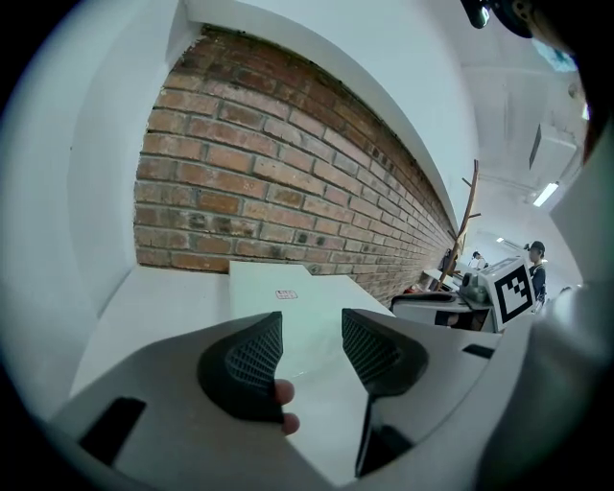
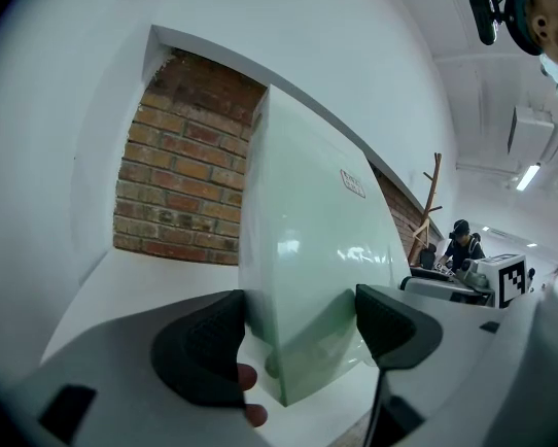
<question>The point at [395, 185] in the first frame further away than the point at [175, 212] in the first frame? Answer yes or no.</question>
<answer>Yes</answer>
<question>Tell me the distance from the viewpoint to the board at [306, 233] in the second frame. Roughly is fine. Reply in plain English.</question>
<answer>Depth: 98 mm.</answer>
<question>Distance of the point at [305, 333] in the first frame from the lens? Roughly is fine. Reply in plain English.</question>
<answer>Roughly 233 mm from the viewpoint.</answer>
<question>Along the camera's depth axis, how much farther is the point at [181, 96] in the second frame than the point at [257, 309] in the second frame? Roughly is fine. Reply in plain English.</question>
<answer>The gap is 282 mm.</answer>
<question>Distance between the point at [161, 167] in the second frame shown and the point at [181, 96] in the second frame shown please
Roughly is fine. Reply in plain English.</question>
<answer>approx 232 mm</answer>
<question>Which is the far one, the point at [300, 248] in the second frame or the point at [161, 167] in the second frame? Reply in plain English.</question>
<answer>The point at [161, 167] in the second frame is more distant.</answer>
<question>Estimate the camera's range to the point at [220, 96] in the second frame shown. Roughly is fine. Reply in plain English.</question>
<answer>Roughly 412 mm.</answer>
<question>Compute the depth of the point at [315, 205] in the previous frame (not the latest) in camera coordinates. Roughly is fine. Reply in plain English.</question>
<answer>I'd estimate 469 mm.</answer>
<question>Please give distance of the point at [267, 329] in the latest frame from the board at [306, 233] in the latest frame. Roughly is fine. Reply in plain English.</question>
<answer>Close to 60 mm.</answer>
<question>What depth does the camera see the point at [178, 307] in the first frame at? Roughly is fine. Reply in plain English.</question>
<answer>Its depth is about 231 mm.</answer>
